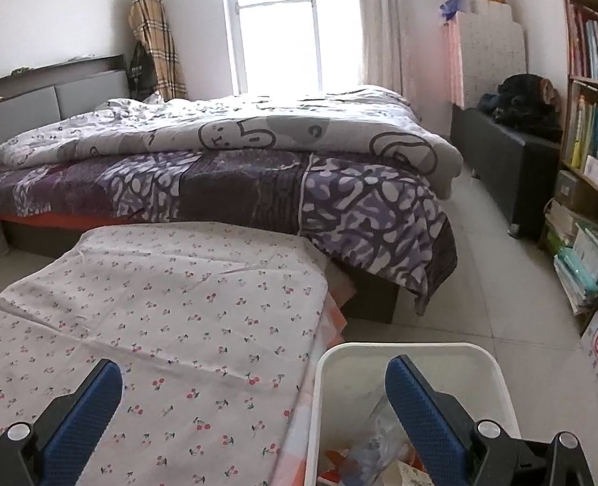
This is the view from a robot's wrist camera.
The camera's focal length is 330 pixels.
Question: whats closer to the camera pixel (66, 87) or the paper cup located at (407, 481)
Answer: The paper cup located at (407, 481)

